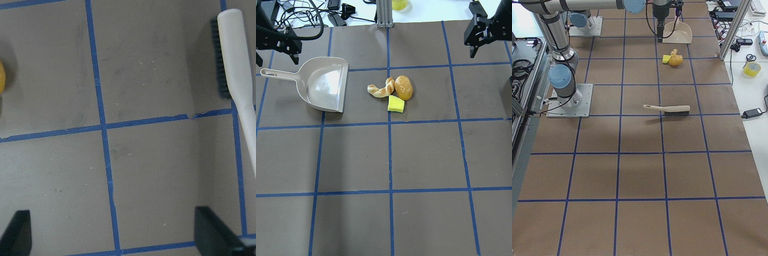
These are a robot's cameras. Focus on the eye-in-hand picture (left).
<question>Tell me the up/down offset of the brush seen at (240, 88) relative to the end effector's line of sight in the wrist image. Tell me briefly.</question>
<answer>Approximately 76 millimeters up.</answer>
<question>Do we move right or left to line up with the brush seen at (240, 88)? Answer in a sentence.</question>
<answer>It's right for the brush seen at (240, 88).</answer>
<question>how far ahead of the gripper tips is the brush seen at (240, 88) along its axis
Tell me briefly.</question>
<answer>Estimated 278 millimeters.</answer>
